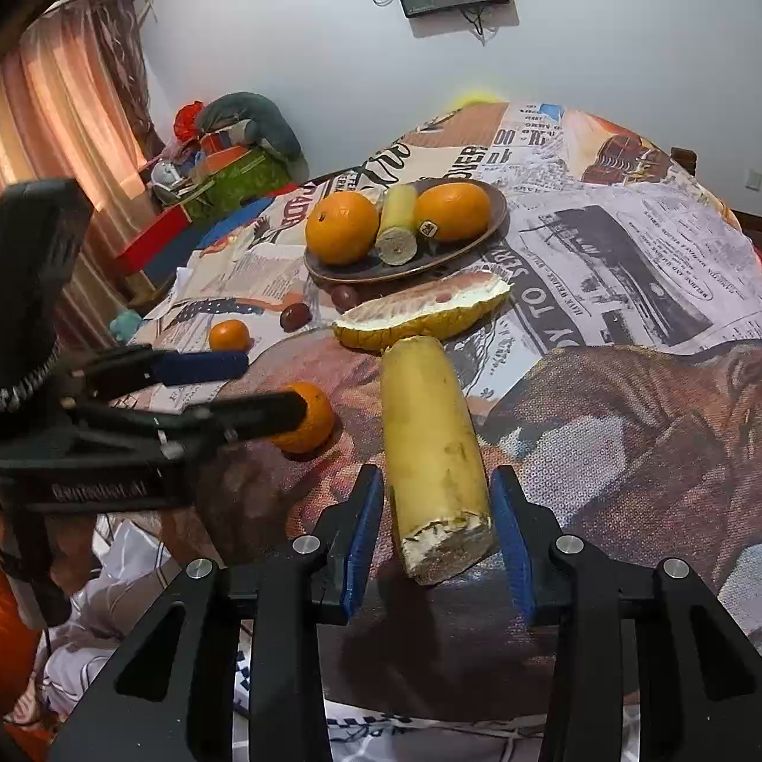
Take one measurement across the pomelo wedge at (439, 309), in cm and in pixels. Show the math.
Physical size ≈ 11.2 cm
Edges: (339, 342), (509, 288)
Size in the image = √((509 - 339)² + (342 - 288)²) = 178 px
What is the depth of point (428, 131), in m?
0.542
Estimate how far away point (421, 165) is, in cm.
48.9
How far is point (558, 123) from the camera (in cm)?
49.0
